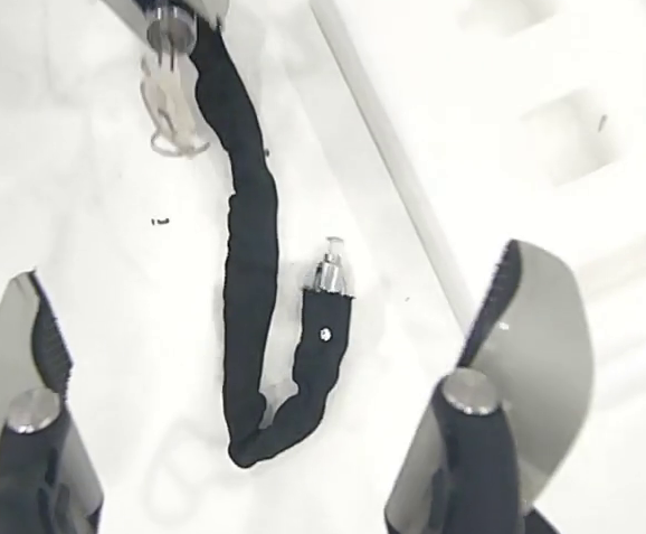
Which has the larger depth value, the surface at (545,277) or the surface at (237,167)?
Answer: surface at (237,167)
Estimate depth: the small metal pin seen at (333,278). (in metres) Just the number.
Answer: 0.353
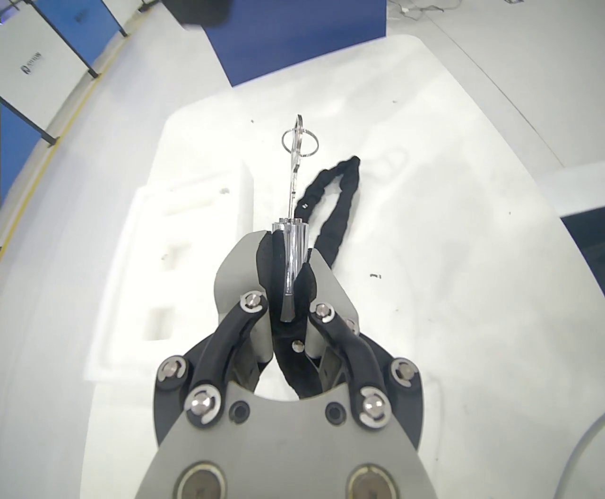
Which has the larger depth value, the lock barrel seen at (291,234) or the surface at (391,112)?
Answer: surface at (391,112)
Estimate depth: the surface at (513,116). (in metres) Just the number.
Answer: 0.965
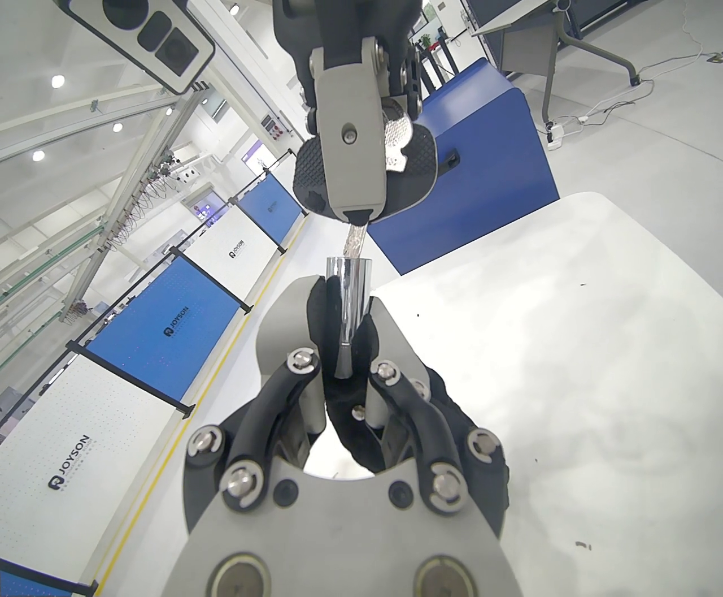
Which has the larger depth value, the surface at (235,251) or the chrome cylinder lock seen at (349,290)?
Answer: surface at (235,251)
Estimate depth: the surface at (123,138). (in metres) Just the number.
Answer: 4.283
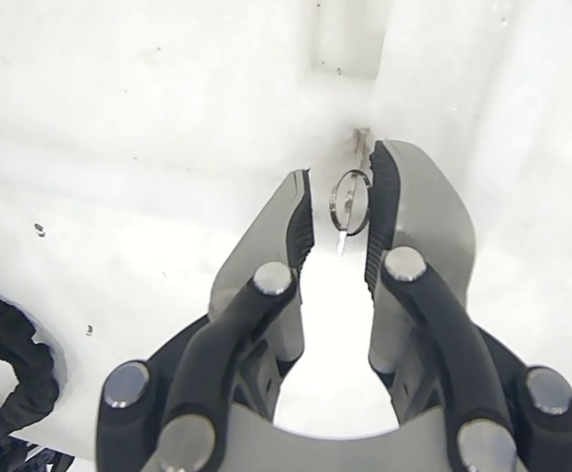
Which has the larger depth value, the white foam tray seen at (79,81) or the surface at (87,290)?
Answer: surface at (87,290)
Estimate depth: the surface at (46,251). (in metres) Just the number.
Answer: 0.256
